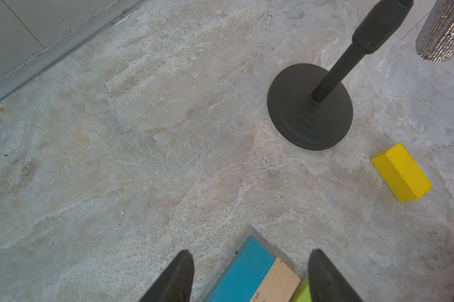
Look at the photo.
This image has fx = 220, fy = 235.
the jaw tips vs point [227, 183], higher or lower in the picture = lower
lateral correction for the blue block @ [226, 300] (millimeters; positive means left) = 21
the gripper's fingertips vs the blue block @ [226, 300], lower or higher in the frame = higher
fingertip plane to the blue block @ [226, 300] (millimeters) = 44
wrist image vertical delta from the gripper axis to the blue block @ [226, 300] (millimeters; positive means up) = -115
